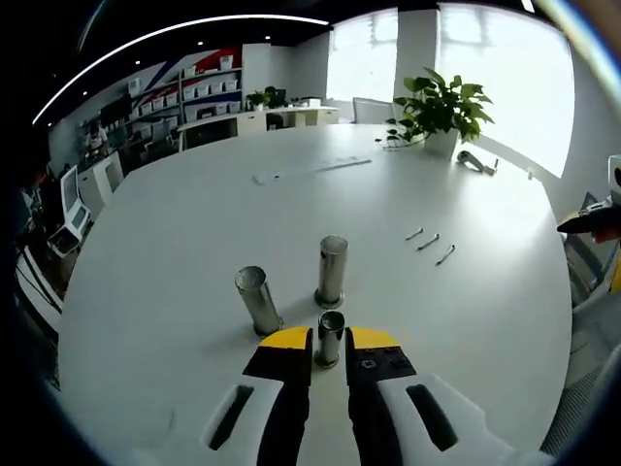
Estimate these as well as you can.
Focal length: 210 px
Looking through the camera, the spot at pixel (453, 298) is about 178 mm away.
Looking through the camera, the spot at pixel (275, 134) is about 764 mm away.
In this photo, of the spot at pixel (218, 124) and the spot at pixel (183, 341), the one closer to the camera is the spot at pixel (183, 341).
From where the picture was taken, the spot at pixel (168, 129) is about 3133 mm away.
Relative to the camera, the spot at pixel (434, 184) sits at a depth of 412 mm.
From the spot at pixel (275, 134) to the spot at pixel (434, 184) it is 657 mm.
Between the spot at pixel (168, 129) and the spot at pixel (453, 298), the distance is 5351 mm.
The camera sees the spot at pixel (487, 286) at a depth of 187 mm.
